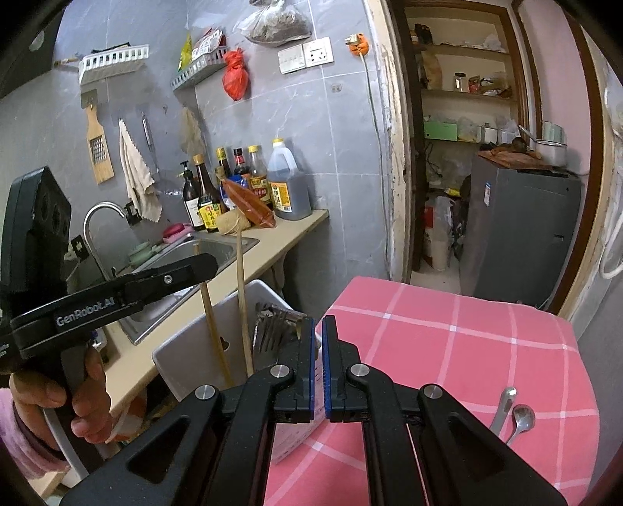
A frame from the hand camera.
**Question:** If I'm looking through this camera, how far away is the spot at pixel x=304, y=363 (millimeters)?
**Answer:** 85mm

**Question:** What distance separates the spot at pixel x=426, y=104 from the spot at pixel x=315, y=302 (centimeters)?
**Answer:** 165.9cm

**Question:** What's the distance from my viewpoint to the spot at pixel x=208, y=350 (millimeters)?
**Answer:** 180mm

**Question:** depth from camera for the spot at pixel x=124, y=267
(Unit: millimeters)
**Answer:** 654mm

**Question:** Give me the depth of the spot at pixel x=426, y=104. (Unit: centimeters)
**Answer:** 137.8cm

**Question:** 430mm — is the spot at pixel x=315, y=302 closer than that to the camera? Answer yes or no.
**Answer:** no

